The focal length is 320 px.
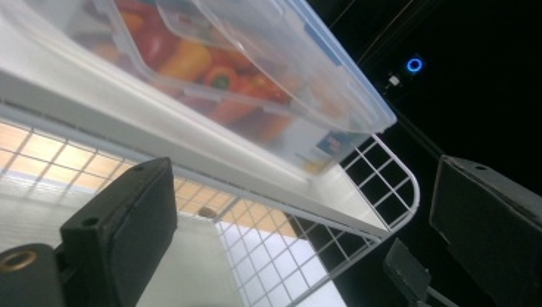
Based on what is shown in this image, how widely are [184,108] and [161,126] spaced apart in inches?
0.73

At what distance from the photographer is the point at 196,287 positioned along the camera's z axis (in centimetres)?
33.3

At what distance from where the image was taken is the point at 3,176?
263 mm

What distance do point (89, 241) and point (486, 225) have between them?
88 mm

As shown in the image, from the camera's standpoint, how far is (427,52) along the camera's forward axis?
1305 mm

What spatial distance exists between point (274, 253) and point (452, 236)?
0.437 metres

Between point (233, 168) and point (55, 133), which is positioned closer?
point (55, 133)

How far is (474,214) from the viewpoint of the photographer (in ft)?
0.264

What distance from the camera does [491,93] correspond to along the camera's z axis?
1.143m

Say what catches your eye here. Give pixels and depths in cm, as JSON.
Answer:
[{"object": "container", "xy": [203, 65], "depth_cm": 12.7}]

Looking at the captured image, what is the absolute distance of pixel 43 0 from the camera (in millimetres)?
97

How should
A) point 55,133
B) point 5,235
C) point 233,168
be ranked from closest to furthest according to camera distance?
point 55,133 < point 233,168 < point 5,235

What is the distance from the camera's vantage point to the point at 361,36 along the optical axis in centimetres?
130.9

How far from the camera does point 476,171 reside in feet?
0.272

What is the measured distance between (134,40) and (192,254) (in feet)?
0.976

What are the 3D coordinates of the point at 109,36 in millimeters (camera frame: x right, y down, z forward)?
(-54, -40, 108)

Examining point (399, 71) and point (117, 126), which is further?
point (399, 71)

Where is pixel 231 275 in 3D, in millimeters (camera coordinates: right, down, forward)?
(-47, 147, 387)
